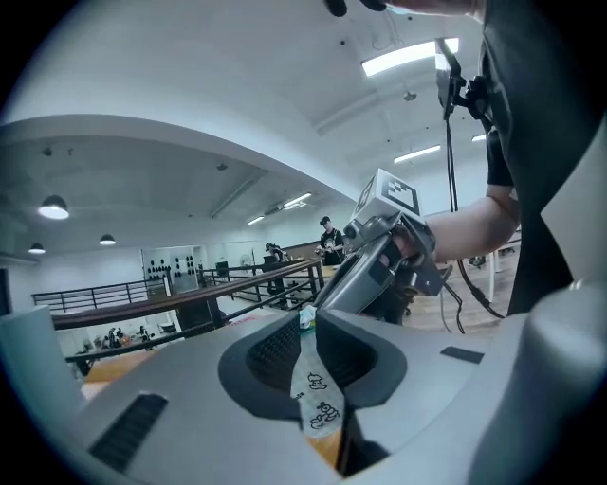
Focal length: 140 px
Point (391, 162) is how far from the camera? Answer in meters. Use a full sentence. Point (391, 162) is at a depth of 3.63 m.
Say the depth of point (371, 128). Answer in meters. Use a full sentence. The estimated depth of point (371, 128) from the camera is 2.45 m.
I need to know which is nearer the camera, point (432, 277) or point (318, 183). Use a full sentence. Between point (432, 277) and point (318, 183), the one that comes first in depth is point (432, 277).
Need depth of point (304, 189) from the camera. Answer in meters. Use a full sentence. Measured from the camera, point (304, 189) is 5.15 m away.
Estimate the distance between the camera and point (304, 143). Answer in meters. Use a full sentence. The estimated depth of point (304, 143) from the camera is 2.03 m.
Looking at this photo, what's the depth of point (399, 285)? Answer in meters. Use a full sentence. The camera sees point (399, 285) at a depth of 0.15 m.
Any idea how far point (399, 285) is from point (371, 128)? Answer in meters. Use a full sentence. Taking depth into account, point (399, 285) and point (371, 128) are 3.63 m apart.
What distance separates point (432, 277) from point (304, 189)? Answer in meters. Use a full sentence. The Euclidean distance from point (432, 277) to point (304, 189) measures 5.39 m.
